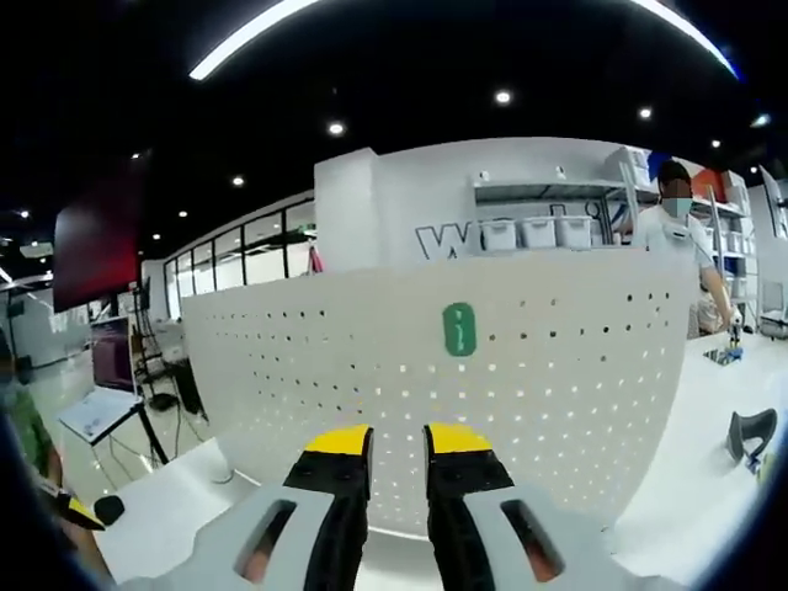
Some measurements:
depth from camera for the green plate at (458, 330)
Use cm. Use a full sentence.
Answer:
In this image, the depth of the green plate at (458, 330) is roughly 20.8 cm.
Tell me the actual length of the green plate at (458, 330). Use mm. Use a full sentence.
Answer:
Along its longest axis, the green plate at (458, 330) measures 45 mm.
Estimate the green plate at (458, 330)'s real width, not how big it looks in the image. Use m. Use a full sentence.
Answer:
A gripper closing on the green plate at (458, 330) needs an opening of about 0.027 m.
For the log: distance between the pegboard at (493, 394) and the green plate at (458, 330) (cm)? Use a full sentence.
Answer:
Measured point to point, the pegboard at (493, 394) and the green plate at (458, 330) are 6.6 cm apart.
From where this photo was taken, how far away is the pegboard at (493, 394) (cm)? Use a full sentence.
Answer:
In this image, the depth of the pegboard at (493, 394) is roughly 20.5 cm.
